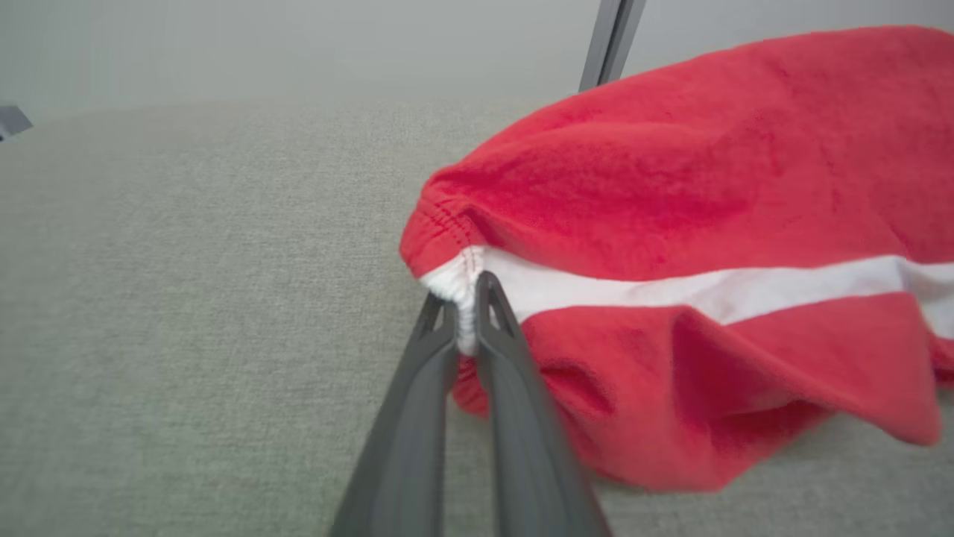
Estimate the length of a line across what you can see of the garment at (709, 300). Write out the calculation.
Real span: about 14.2 cm
Edges: (661, 69), (745, 468)
Span in the image = sqrt((745 - 661)^2 + (468 - 69)^2) = 408 px
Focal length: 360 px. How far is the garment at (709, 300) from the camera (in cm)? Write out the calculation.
Depth = focal length * real span / span in the image = 360 * 14.2 / 408 = 12.5 cm
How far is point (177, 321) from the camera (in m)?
0.147
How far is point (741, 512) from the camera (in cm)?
10.9
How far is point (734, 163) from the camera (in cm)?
13.4
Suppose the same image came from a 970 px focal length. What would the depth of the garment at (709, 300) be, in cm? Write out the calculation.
Depth = focal length * real span / span in the image = 970 * 14.2 / 408 = 33.8 cm
